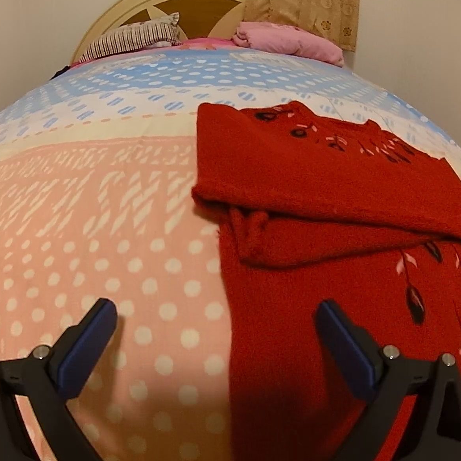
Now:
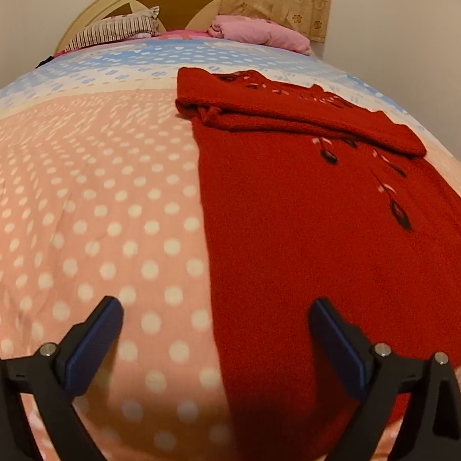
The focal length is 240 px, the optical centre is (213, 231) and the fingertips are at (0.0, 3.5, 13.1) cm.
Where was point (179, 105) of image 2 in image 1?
[199, 199]
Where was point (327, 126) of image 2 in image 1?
[412, 229]
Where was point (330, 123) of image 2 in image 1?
[415, 223]
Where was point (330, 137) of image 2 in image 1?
[413, 243]
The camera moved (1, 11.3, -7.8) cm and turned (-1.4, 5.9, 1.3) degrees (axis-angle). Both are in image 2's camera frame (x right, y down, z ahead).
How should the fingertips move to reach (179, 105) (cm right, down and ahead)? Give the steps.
Same point in image 1: (199, 199)
Lens distortion: too large to triangulate
Estimated depth ~ 24.1 cm
Right of the camera ~ -3.8 cm
Down from the camera ~ -14.2 cm
Offset = (right, down, depth) - fingertips = (-3.8, -14.2, 24.1) - (0.0, 3.5, 13.1) = (-3.8, -17.7, 11.0) cm
Between the fingers? no
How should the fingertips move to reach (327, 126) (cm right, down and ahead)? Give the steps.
Same point in image 1: (412, 229)
Lens distortion: too large to triangulate
Estimated depth ~ 23.7 cm
Right of the camera ~ 13.3 cm
Down from the camera ~ -12.2 cm
Offset = (right, down, depth) - fingertips = (13.3, -12.2, 23.7) - (0.0, 3.5, 13.1) = (13.3, -15.7, 10.6) cm
Between the fingers? no
